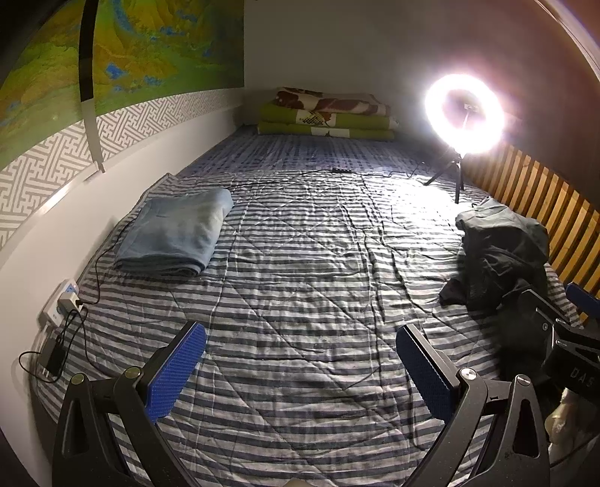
- deeper object, the spot at pixel column 389, row 368 vs the spot at pixel column 144, row 136: The spot at pixel column 144, row 136.
- distant one of the spot at pixel column 405, row 290, the spot at pixel column 282, row 340: The spot at pixel column 405, row 290.
- closer to viewer the spot at pixel column 392, row 383 vs the spot at pixel column 274, row 71: The spot at pixel column 392, row 383.
- the spot at pixel column 231, row 290 distance from lens: 40 centimeters.
- the spot at pixel column 144, row 136–the spot at pixel column 392, row 383 distance: 90 centimeters.
